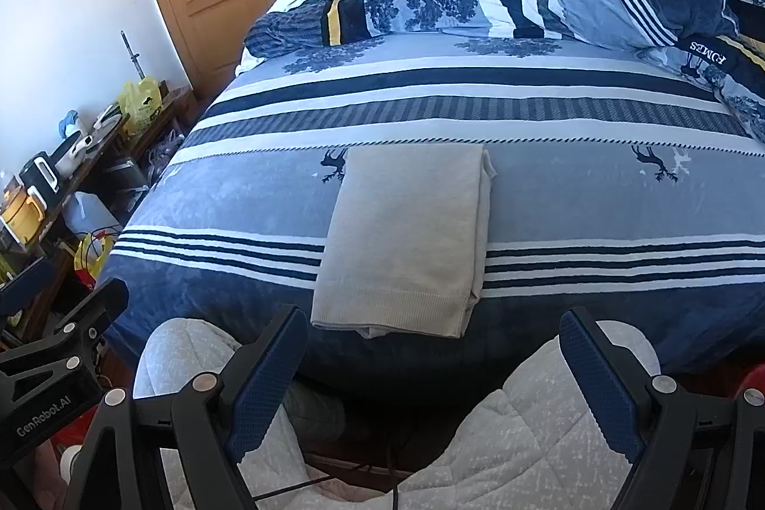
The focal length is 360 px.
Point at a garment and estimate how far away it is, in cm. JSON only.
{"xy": [403, 262], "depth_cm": 46.6}
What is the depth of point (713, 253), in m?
0.431
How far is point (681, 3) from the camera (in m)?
0.666
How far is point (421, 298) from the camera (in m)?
0.437
